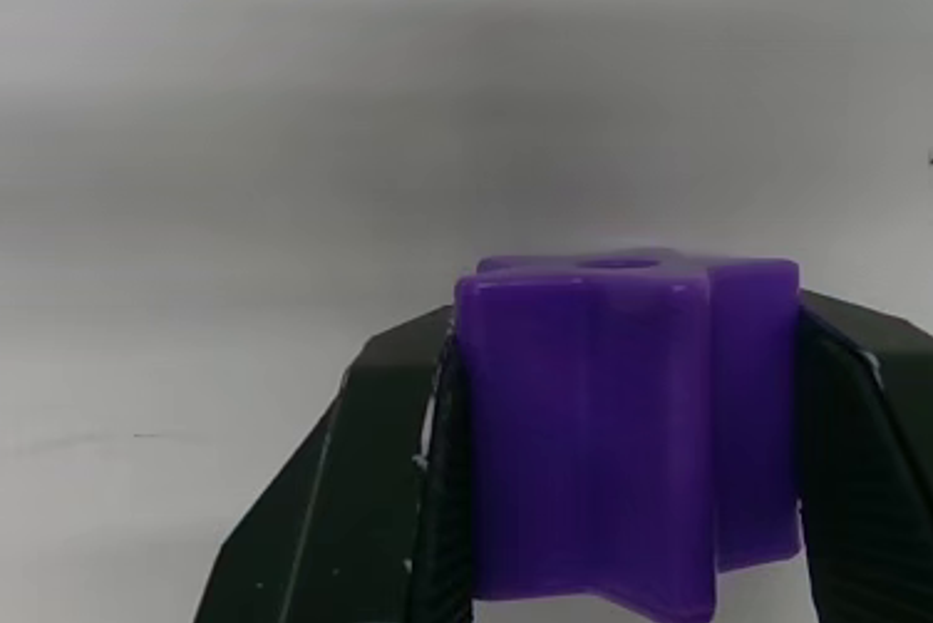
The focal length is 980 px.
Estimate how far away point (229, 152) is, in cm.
9.7
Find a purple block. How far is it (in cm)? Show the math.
Pixel: (633, 376)
Edge pixels: (475, 439), (792, 439)
Apparent span = 792 − 475 = 317 px
Actual span ≈ 2.9 cm
Depth = focal length × actual span ÷ apparent span = 980 × 2.9 ÷ 317 = 9.0 cm
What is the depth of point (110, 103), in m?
0.094
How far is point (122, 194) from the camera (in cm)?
9.5
